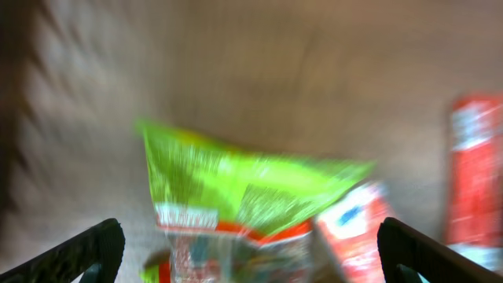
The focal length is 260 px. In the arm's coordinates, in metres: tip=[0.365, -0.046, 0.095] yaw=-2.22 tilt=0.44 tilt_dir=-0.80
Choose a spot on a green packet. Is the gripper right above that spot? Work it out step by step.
Green packet: at (235, 189)
Where the gripper would land: (242, 187)
Offset right in the picture: about -0.005 m
Offset up in the picture: about -0.001 m
Picture right, in the arm's axes = (cos(yaw), sin(yaw)) = (cos(-2.22), sin(-2.22)) = (-0.605, -0.797)
Picture up, in the arm's axes = (-sin(yaw), cos(yaw)) = (0.797, -0.605)
Move = offset right * picture right + offset up * picture up = -0.005 * (-0.605, -0.797) + (-0.001) * (0.797, -0.605) = (0.002, 0.005) m
Goal = tip + move = (0.365, -0.046) + (0.002, 0.005) = (0.367, -0.041) m
Length of the move = sqrt(0.002^2 + 0.005^2) = 0.005 m
Lined up (within 0.02 m)? 0.005 < 0.02, so yes
